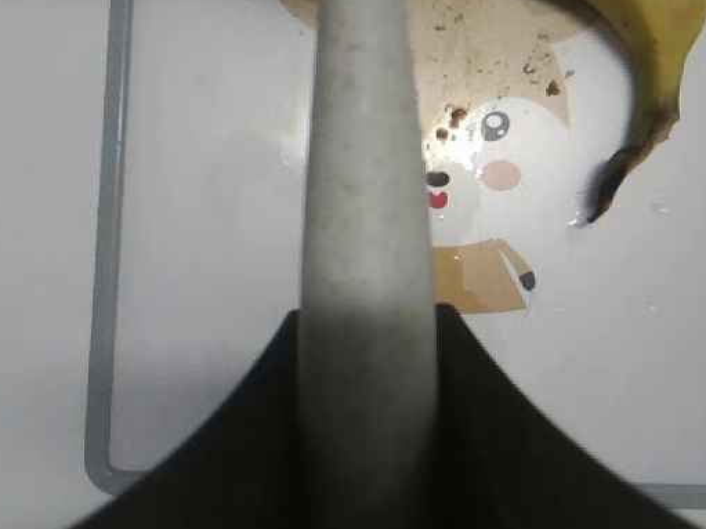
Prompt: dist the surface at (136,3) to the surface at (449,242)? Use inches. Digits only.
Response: 5.4

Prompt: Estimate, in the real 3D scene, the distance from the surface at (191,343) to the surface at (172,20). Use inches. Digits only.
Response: 4.5

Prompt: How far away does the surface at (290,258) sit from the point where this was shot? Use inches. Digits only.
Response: 9.3

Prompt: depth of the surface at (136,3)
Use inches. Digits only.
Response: 9.4

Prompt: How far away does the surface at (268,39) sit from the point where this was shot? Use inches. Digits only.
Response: 9.3

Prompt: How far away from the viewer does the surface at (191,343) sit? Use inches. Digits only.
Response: 9.4

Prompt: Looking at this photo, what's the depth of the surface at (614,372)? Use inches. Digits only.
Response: 9.1

